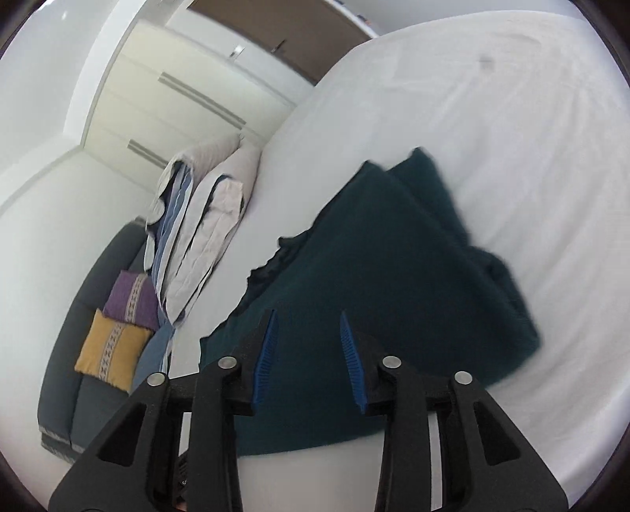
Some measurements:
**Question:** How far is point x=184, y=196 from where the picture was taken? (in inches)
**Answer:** Roughly 28.3 in

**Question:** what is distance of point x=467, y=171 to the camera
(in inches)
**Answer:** Roughly 6.9 in

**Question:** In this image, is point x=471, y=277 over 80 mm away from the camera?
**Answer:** Yes

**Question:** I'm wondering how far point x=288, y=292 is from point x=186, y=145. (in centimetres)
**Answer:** Roughly 239.2 cm

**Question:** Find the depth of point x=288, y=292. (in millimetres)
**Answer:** Roughly 286 mm

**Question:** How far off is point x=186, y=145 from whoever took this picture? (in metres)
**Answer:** Roughly 2.046 m

